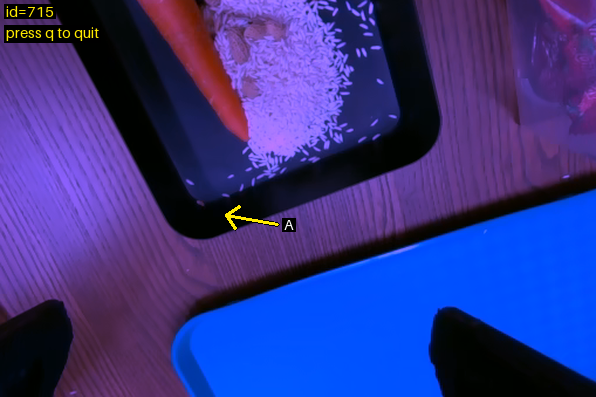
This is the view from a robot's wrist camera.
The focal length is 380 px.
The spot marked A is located 18.8 cm from the end effector's fingertips.
